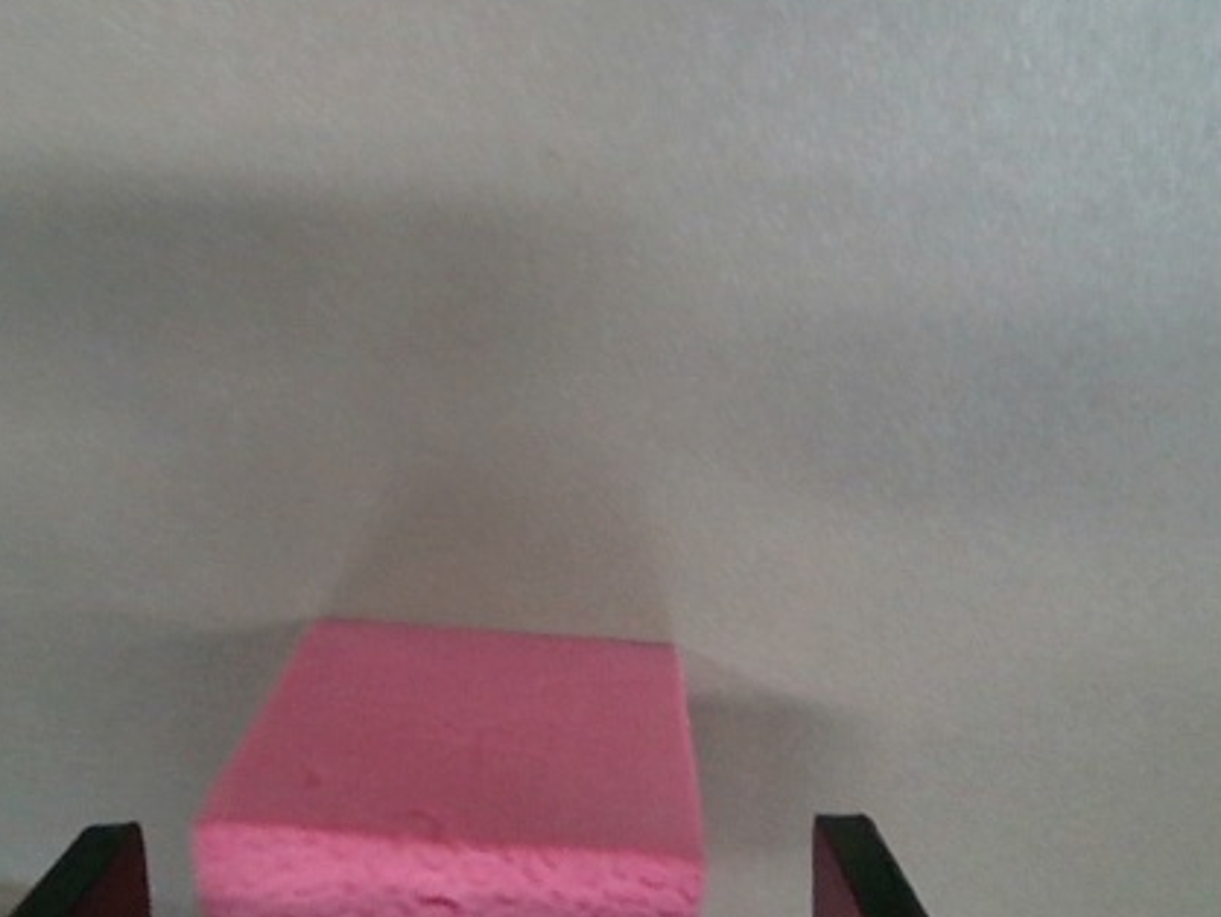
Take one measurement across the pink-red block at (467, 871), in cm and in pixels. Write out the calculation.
Real size ≈ 5.7 cm
Edges: (197, 871), (702, 871)
Size in the image = 702 - 197 = 505 px
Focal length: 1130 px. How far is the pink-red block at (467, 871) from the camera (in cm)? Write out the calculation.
Depth = focal length × real size / size in the image = 1130 × 5.7 / 505 = 12.8 cm
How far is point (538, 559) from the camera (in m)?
0.18
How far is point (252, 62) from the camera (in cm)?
16.4
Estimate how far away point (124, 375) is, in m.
0.18
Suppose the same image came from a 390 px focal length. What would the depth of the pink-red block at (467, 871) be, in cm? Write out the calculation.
Depth = focal length × real size / size in the image = 390 × 5.7 / 505 = 4.4 cm
